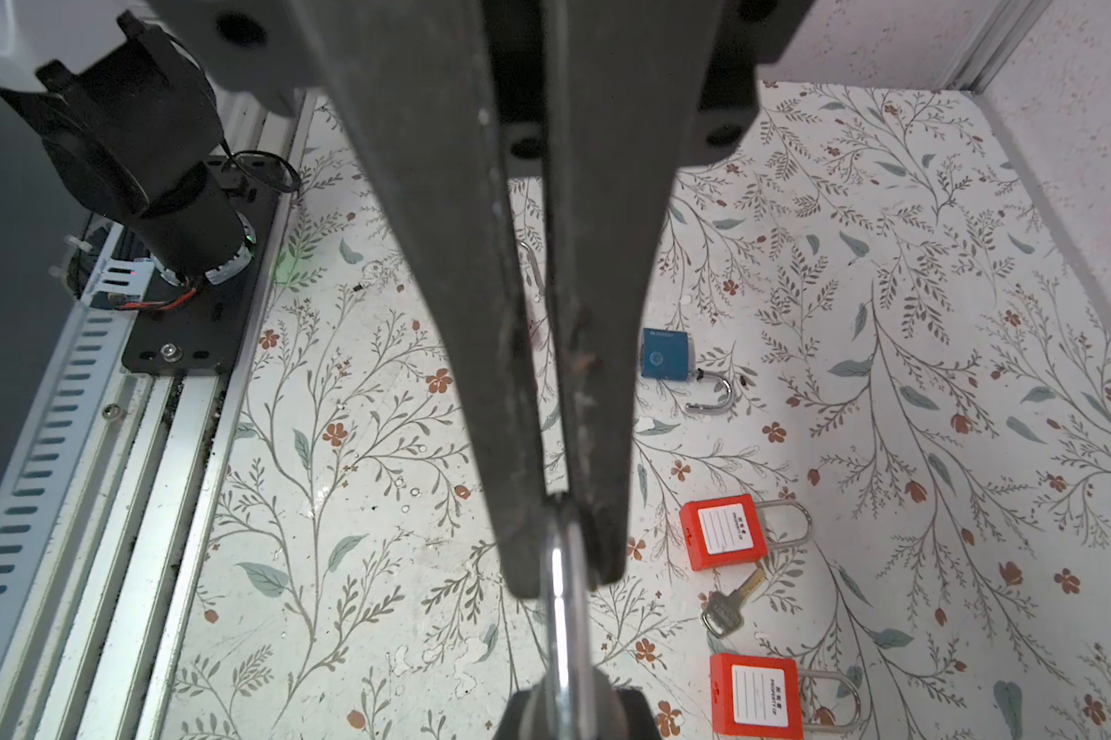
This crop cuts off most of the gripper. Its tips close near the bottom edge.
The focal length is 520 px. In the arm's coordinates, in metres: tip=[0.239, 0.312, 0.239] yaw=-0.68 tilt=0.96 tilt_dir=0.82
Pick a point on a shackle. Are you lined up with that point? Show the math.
Shackle: at (566, 640)
Going straight down, the gripper lands at: (574, 718)
Offset right in the picture ≈ -0.005 m
Offset up in the picture ≈ 0.008 m
Picture right, in the arm's axes = (cos(yaw), sin(yaw)) = (cos(-0.68), sin(-0.68)) = (0.778, -0.629)
Picture up, in the arm's axes = (-sin(yaw), cos(yaw)) = (0.629, 0.778)
Move = offset right * picture right + offset up * picture up = -0.005 * (0.778, -0.629) + 0.008 * (0.629, 0.778) = (0.001, 0.009) m
New position = tip + move = (0.239, 0.312) + (0.001, 0.009) = (0.240, 0.321) m
Distance to move = sqrt(0.001^2 + 0.009^2) = 0.009 m
Lined up (within 0.02 m)? 0.009 < 0.02, so yes
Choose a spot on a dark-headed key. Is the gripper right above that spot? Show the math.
Dark-headed key: at (729, 608)
Going straight down, the gripper lands at: (574, 718)
Offset right in the picture ≈ 0.118 m
Offset up in the picture ≈ 0.054 m
Picture right, in the arm's axes = (cos(yaw), sin(yaw)) = (cos(-0.68), sin(-0.68)) = (0.778, -0.629)
Picture up, in the arm's axes = (-sin(yaw), cos(yaw)) = (0.629, 0.778)
Move = offset right * picture right + offset up * picture up = 0.118 * (0.778, -0.629) + 0.054 * (0.629, 0.778) = (0.126, -0.032) m
New position = tip + move = (0.239, 0.312) + (0.126, -0.032) = (0.365, 0.280) m
Distance to move = sqrt(0.126^2 + (-0.032)^2) = 0.130 m
Lined up (within 0.02 m)? 0.130 >= 0.02, so no
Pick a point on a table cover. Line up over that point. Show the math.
Table cover: at (342, 696)
Going straight down, the gripper lands at: (574, 718)
Offset right in the picture ≈ -0.110 m
Offset up in the picture ≈ 0.010 m
Picture right, in the arm's axes = (cos(yaw), sin(yaw)) = (cos(-0.68), sin(-0.68)) = (0.778, -0.629)
Picture up, in the arm's axes = (-sin(yaw), cos(yaw)) = (0.629, 0.778)
Move = offset right * picture right + offset up * picture up = -0.110 * (0.778, -0.629) + 0.010 * (0.629, 0.778) = (-0.079, 0.077) m
New position = tip + move = (0.239, 0.312) + (-0.079, 0.077) = (0.160, 0.389) m
Distance to move = sqrt((-0.079)^2 + 0.077^2) = 0.110 m
Lined up already (within 0.02 m)? 0.110 >= 0.02, so no
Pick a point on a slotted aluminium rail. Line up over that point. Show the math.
Slotted aluminium rail: at (9, 616)
Going straight down, the gripper lands at: (574, 718)
Offset right in the picture ≈ -0.300 m
Offset up in the picture ≈ 0.049 m
Picture right, in the arm's axes = (cos(yaw), sin(yaw)) = (cos(-0.68), sin(-0.68)) = (0.778, -0.629)
Picture up, in the arm's axes = (-sin(yaw), cos(yaw)) = (0.629, 0.778)
Move = offset right * picture right + offset up * picture up = -0.300 * (0.778, -0.629) + 0.049 * (0.629, 0.778) = (-0.203, 0.227) m
New position = tip + move = (0.239, 0.312) + (-0.203, 0.227) = (0.036, 0.539) m
Distance to move = sqrt((-0.203)^2 + 0.227^2) = 0.305 m
Lined up already (within 0.02 m)? 0.305 >= 0.02, so no
